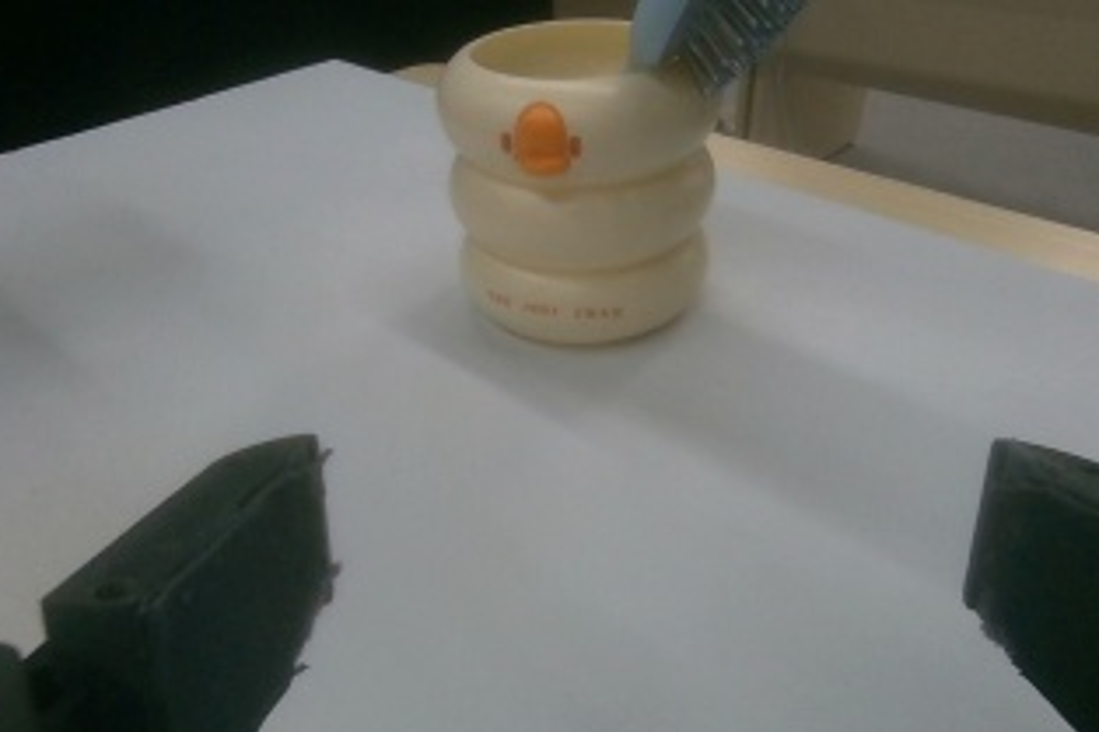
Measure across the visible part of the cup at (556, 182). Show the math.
Real size: about 9.8 cm
Edges: (449, 182), (712, 182)
Size in the image = 712 - 449 = 263 px
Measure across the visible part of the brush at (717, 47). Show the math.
Real size: about 4.2 cm
Edges: (631, 47), (768, 47)
Size in the image = 768 - 631 = 137 px
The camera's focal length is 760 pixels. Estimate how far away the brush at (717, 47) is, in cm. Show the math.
Depth = focal length * real size / size in the image = 760 * 4.2 / 137 = 23.3 cm
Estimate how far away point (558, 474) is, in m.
0.249
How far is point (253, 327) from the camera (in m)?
0.319
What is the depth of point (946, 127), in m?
2.038
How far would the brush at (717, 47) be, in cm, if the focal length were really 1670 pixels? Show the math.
Depth = focal length * real size / size in the image = 1670 * 4.2 / 137 = 51.2 cm
